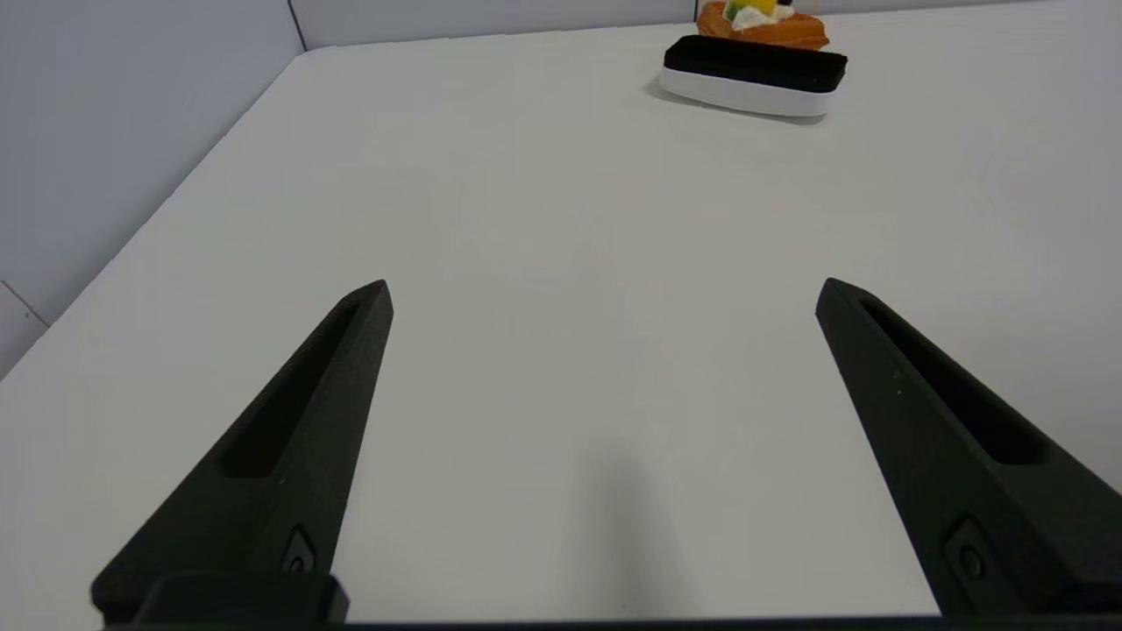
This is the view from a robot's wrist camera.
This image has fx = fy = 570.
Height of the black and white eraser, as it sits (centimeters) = 3.1
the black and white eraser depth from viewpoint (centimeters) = 40.4
